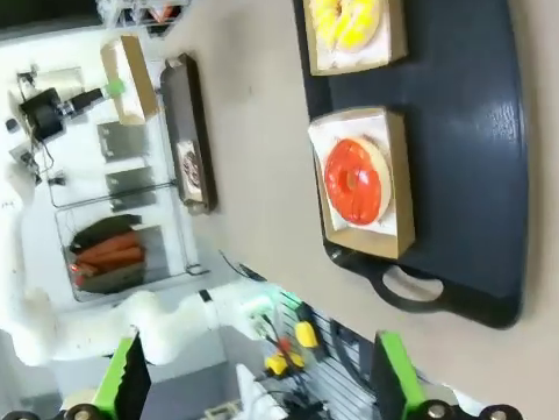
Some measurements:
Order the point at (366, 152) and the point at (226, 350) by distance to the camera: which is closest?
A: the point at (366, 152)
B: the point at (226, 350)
A
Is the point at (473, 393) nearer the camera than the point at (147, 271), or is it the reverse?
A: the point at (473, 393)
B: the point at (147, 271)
A
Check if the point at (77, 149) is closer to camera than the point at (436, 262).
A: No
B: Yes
A
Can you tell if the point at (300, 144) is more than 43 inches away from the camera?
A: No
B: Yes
A
